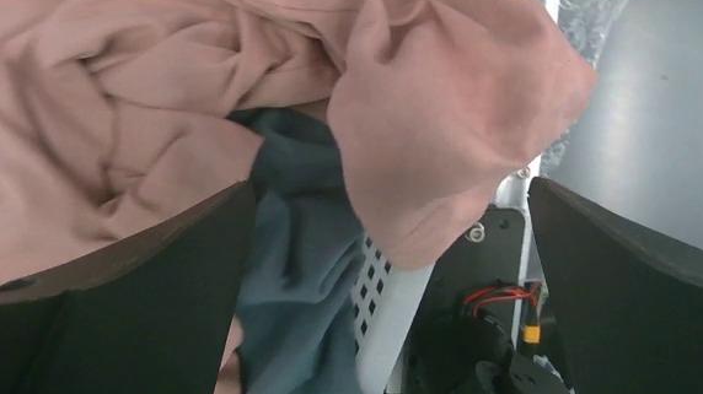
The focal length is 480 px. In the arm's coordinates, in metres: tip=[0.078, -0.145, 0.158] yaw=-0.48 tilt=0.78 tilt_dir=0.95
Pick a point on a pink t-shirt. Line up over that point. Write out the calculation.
Pink t-shirt: pixel (246, 43)
Going straight down, the gripper lands at: (382, 175)
Gap right in the image ≈ -0.053 m
Gap up in the image ≈ 0.050 m
Image right, in the arm's axes = (cos(yaw), sin(yaw)) = (cos(-0.48), sin(-0.48)) = (0.887, -0.462)
Image up, in the arm's axes = (-sin(yaw), cos(yaw)) = (0.462, 0.887)
Move = gap right × image right + gap up × image up = -0.053 × (0.887, -0.462) + 0.050 × (0.462, 0.887) = (-0.024, 0.069) m
Target = tip + move = (0.078, -0.145) + (-0.024, 0.069) = (0.054, -0.076) m
Length of the move = √((-0.024)² + 0.069²) = 0.073 m
Lined up to begin with (within 0.02 m)? 0.073 ≥ 0.02, so no
